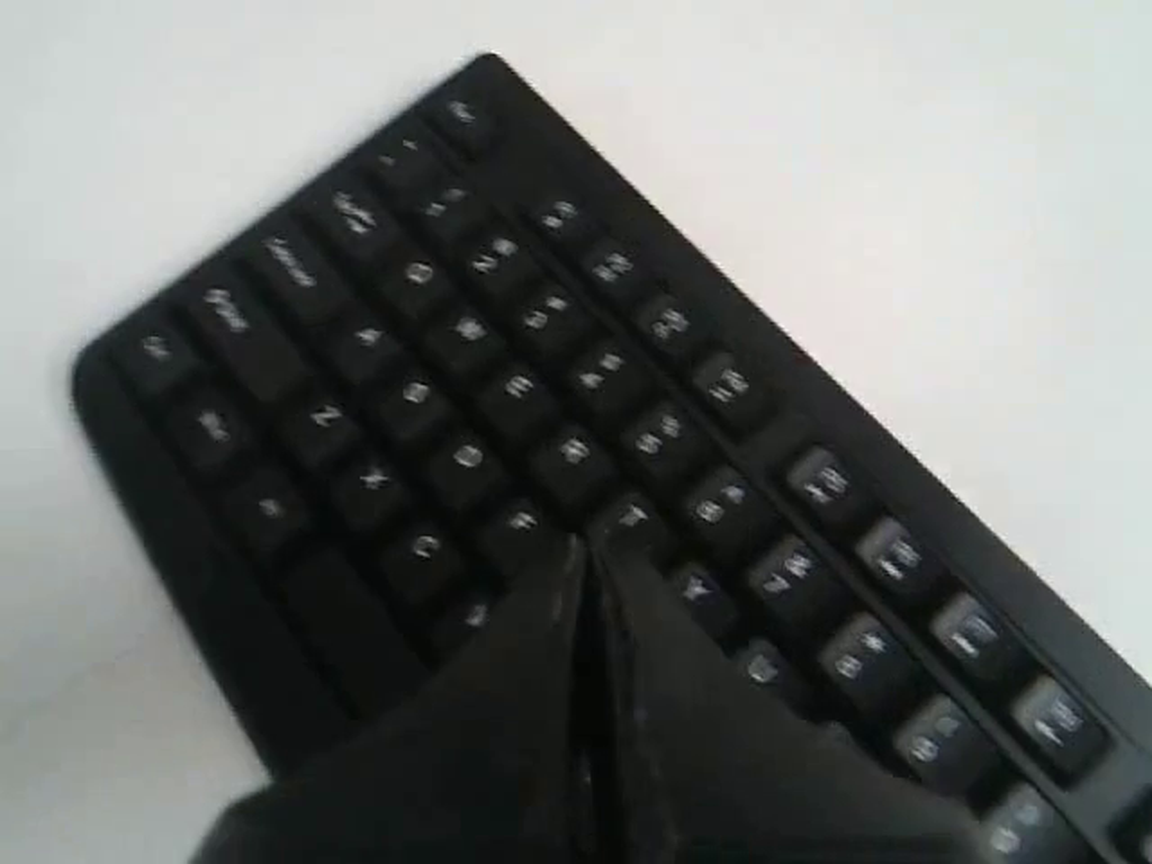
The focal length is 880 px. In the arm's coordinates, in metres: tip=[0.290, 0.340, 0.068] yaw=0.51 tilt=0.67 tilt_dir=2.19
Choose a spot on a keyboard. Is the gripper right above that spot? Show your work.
Keyboard: at (461, 359)
Where the gripper would land: (605, 659)
Error right in the picture ≈ -0.032 m
Error up in the picture ≈ 0.065 m
Picture right, in the arm's axes = (cos(yaw), sin(yaw)) = (cos(0.51), sin(0.51)) = (0.873, 0.488)
Picture up, in the arm's axes = (-sin(yaw), cos(yaw)) = (-0.488, 0.873)
Move = error right * picture right + error up * picture up = -0.032 * (0.873, 0.488) + 0.065 * (-0.488, 0.873) = (-0.060, 0.041) m
New position = tip + move = (0.290, 0.340) + (-0.060, 0.041) = (0.230, 0.381) m
Length of the move = sqrt((-0.060)^2 + 0.041^2) = 0.073 m
Lined up (within 0.02 m)? 0.073 >= 0.02, so no
